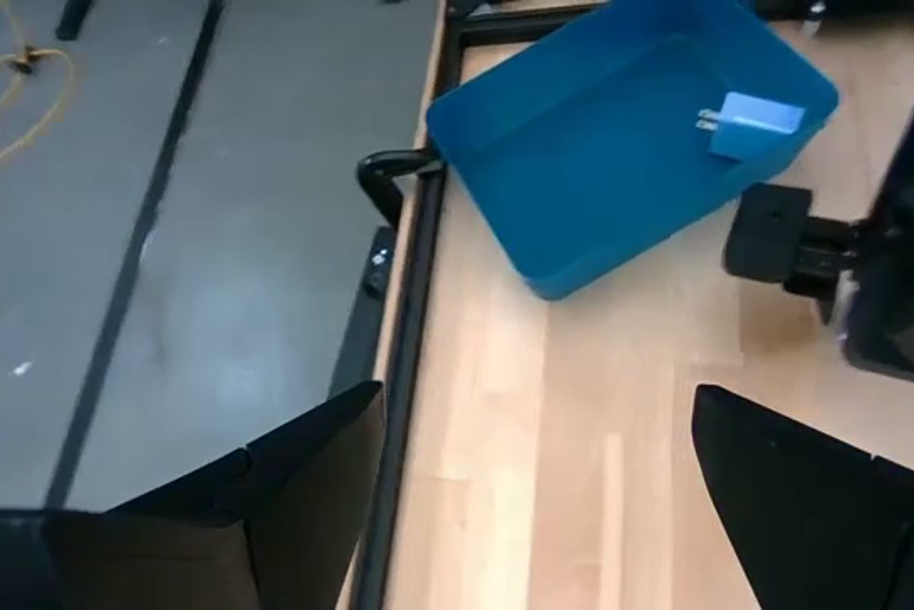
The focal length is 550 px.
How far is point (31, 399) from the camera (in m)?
1.54
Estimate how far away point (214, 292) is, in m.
1.55
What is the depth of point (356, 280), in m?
1.46
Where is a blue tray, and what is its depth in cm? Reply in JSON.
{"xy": [572, 143], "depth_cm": 48.0}
